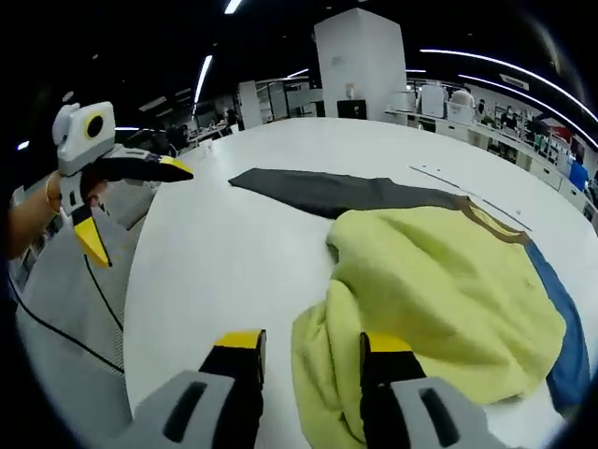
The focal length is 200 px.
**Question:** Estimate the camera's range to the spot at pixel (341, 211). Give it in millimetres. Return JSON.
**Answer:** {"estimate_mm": 254}

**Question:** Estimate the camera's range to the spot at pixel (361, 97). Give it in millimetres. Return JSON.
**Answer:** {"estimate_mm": 1995}

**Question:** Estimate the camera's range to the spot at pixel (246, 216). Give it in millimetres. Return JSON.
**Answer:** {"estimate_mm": 283}

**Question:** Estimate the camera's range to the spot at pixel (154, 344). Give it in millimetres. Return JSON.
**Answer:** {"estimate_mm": 132}

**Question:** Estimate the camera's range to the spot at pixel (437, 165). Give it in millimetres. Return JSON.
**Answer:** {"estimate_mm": 376}

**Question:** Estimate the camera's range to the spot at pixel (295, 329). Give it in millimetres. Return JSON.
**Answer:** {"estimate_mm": 141}

